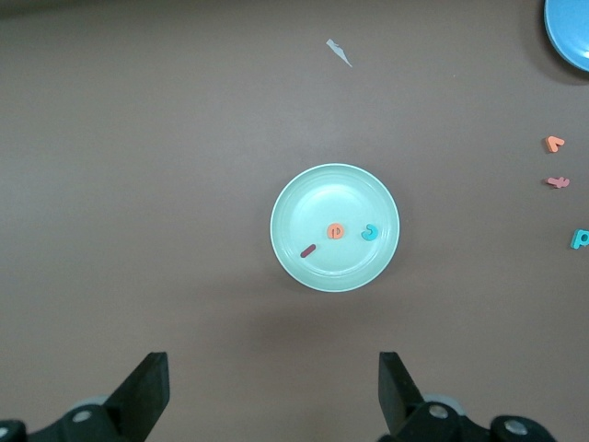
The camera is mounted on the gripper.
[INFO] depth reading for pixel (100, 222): 574 mm
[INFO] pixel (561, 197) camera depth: 562 mm
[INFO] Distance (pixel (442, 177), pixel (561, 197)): 194 mm
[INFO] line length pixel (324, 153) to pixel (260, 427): 466 mm
